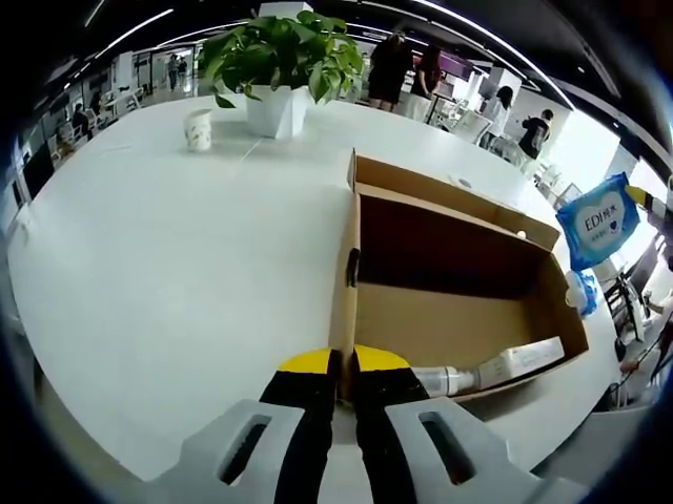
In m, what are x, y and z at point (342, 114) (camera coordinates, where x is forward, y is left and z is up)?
(0.678, 0.007, 0.471)

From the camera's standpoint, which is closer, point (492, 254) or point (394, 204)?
point (394, 204)

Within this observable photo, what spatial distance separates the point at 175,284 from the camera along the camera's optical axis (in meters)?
0.185

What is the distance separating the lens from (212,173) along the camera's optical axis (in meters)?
0.321

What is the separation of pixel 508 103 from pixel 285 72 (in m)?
3.780

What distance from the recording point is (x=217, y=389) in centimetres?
13.5

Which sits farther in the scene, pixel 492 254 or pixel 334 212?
pixel 334 212

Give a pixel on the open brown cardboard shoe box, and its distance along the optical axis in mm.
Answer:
(453,285), 239 mm

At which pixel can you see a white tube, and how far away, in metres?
(505, 369), 0.131 metres

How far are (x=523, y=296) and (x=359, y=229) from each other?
0.297m

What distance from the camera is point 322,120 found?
0.591m

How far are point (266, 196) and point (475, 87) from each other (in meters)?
4.163

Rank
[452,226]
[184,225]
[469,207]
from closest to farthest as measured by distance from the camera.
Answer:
[452,226] → [184,225] → [469,207]

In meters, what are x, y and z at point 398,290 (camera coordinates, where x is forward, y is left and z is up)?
(0.223, -0.056, -0.043)

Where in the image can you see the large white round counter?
(159,263)

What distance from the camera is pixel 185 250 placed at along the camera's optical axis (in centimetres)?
21.5

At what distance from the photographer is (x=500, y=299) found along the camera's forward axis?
0.240 meters

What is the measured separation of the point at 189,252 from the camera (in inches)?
8.46

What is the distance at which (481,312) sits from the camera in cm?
22.2

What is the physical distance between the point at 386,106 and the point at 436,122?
100.3cm

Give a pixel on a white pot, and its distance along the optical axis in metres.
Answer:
(276, 111), 0.388 metres

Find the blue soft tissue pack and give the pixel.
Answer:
(597, 218)
